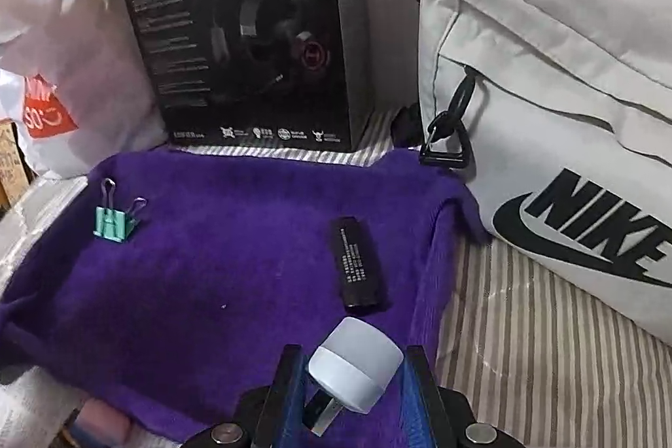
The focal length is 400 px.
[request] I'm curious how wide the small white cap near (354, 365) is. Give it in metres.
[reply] 0.021 meters
